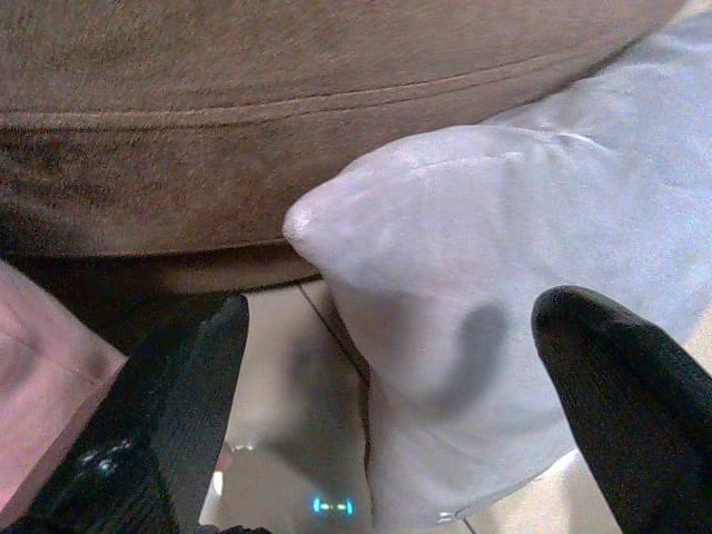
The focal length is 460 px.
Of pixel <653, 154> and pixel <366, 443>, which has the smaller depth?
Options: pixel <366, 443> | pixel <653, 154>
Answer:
pixel <653, 154>
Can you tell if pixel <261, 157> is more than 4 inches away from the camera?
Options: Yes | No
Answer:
Yes
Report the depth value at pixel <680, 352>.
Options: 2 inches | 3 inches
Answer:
3 inches
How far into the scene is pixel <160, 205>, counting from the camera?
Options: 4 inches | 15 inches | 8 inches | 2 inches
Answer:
8 inches
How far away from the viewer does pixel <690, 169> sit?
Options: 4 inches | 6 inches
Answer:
6 inches
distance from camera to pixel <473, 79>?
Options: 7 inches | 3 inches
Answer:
7 inches
